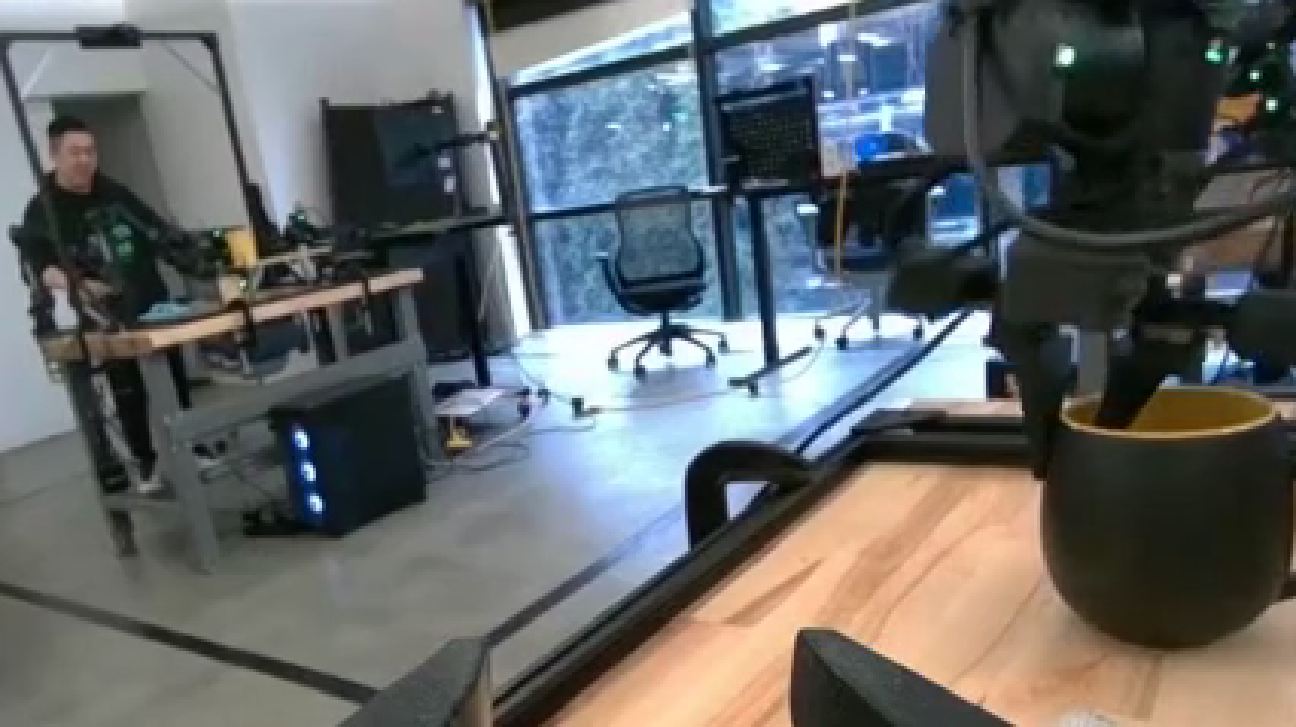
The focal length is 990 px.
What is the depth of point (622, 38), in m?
4.752
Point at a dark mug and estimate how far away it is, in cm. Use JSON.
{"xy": [1166, 491], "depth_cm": 42.6}
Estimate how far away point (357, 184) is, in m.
3.846
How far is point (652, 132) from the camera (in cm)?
480.8
